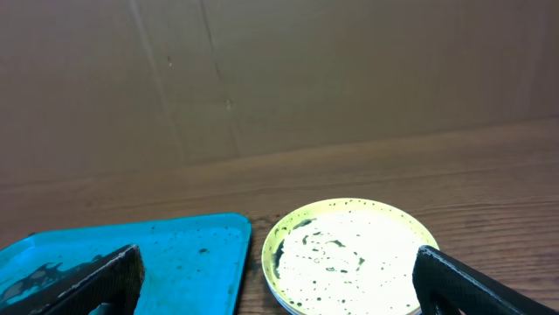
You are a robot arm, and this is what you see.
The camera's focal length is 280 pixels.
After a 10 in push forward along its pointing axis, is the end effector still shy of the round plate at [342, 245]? no
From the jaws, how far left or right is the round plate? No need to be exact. Compared with the fingertips, the round plate sits off to the side by 3 in right.
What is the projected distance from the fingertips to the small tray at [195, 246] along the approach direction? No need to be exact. Along the gripper's pointing direction, the small tray at [195, 246] lies ahead of the fingertips by 9 in.
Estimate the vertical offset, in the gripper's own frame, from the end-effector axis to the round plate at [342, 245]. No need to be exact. The up/down offset of the round plate at [342, 245] from the tool axis, in the tool frame, is 6 in down.
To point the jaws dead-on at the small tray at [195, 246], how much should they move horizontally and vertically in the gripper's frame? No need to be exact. To line the gripper up with the small tray at [195, 246] in its own frame, it should move 5 in left and 8 in down.
